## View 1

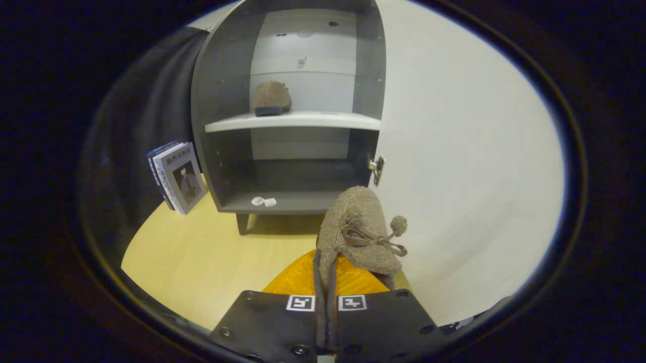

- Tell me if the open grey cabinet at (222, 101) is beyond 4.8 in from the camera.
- Yes
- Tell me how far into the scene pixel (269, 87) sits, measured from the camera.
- About 9.0 in
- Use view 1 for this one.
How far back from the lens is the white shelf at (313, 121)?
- About 9.7 in
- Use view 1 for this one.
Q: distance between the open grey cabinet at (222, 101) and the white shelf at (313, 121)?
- About 8.8 in
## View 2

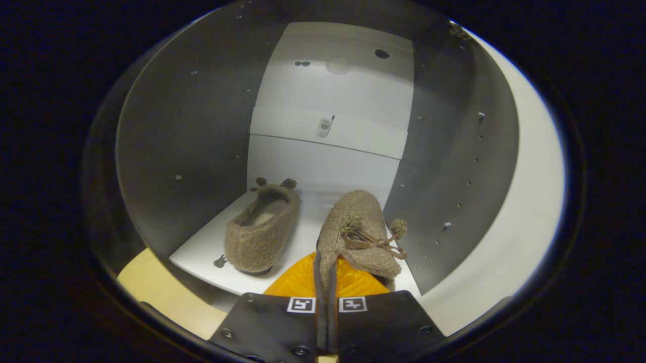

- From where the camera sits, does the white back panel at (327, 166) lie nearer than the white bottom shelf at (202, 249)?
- No
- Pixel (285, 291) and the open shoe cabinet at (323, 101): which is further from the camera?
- The open shoe cabinet at (323, 101)
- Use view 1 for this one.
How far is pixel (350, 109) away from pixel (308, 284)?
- About 21.5 in
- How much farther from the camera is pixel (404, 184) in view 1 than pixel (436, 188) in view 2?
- 1.6 in
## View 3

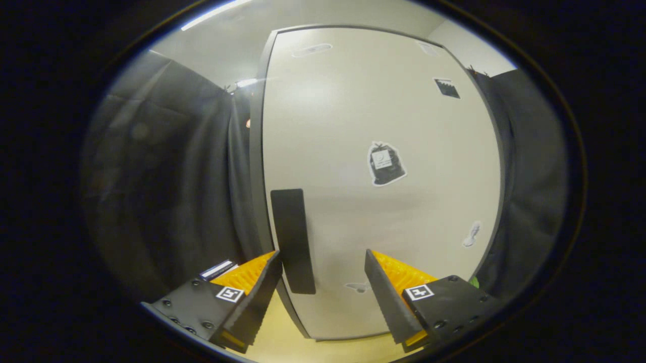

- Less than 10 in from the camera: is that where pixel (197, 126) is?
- No
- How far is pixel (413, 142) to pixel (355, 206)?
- About 4.9 in
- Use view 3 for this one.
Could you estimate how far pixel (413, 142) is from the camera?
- About 7.5 in
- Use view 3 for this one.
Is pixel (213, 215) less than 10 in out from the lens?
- No
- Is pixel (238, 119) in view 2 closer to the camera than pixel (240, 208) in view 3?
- Yes
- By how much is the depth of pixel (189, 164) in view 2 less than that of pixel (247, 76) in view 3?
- 22.4 in
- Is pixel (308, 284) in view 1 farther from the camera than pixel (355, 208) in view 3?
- No
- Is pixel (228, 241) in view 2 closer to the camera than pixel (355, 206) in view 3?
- Yes
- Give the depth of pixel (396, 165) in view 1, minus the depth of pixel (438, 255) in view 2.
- 4.0 in
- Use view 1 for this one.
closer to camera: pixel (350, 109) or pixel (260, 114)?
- Pixel (260, 114)
